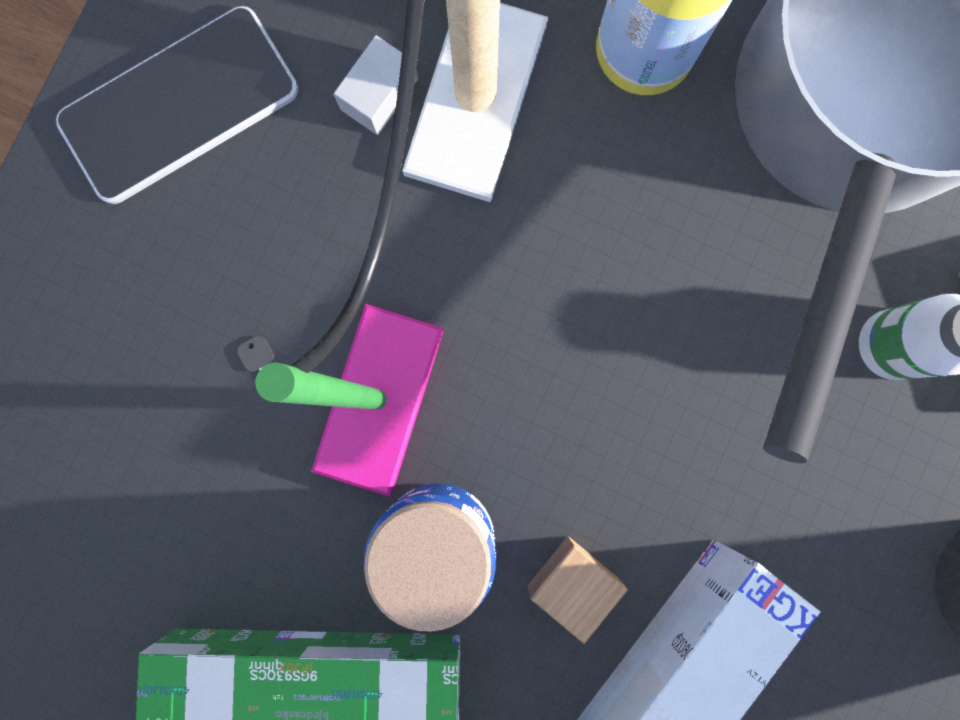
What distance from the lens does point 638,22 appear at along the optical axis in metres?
0.467

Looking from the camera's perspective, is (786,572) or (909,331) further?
(786,572)

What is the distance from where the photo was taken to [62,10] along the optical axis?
152.2 centimetres

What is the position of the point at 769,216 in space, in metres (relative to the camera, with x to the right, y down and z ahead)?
(0.186, -0.092, 0.547)

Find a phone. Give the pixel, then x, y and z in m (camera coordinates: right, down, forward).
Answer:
(176, 105), at (-0.195, -0.163, 0.545)

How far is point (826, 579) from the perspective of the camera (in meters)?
0.531

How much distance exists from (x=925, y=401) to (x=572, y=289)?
234mm

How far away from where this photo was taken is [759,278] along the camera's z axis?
54.4 cm

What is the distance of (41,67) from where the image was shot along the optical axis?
1.515 metres

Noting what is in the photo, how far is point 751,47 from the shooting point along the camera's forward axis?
0.520 metres

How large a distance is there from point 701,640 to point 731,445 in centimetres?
13.9

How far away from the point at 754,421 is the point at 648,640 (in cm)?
15.1

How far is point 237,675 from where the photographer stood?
0.472 m

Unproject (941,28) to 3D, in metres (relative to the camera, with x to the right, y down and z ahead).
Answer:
(0.299, -0.215, 0.550)

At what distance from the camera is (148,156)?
54.3cm

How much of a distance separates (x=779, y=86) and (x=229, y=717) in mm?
466

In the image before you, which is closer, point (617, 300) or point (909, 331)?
point (909, 331)

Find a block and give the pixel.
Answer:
(372, 86)
